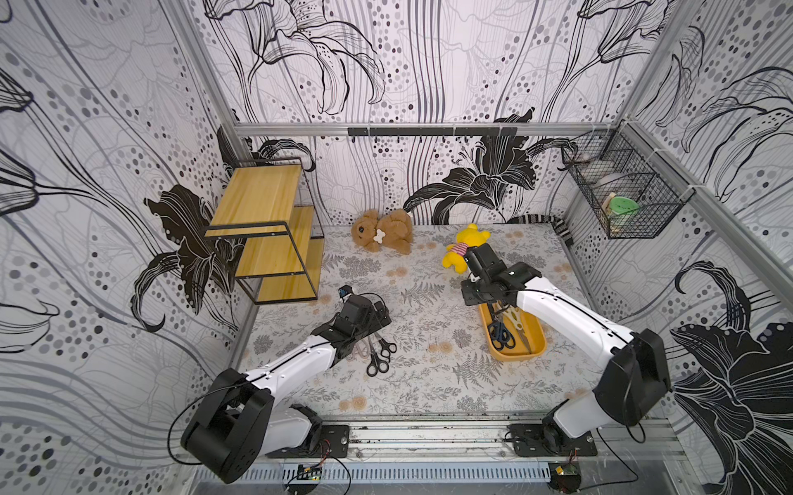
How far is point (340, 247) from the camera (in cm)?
117.1
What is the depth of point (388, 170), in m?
1.080
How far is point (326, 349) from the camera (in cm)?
58.8
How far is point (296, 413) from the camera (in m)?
0.647
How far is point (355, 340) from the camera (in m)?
0.672
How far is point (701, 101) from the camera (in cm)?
69.8
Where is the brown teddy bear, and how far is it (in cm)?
(393, 232), 108.0 cm
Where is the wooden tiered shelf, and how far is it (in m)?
(271, 206), 0.808 m
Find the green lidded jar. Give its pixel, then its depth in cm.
(620, 205), 81.2 cm
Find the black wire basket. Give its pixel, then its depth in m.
(634, 194), 0.828 m
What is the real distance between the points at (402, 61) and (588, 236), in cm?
88.5
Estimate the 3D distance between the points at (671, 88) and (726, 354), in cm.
65.1
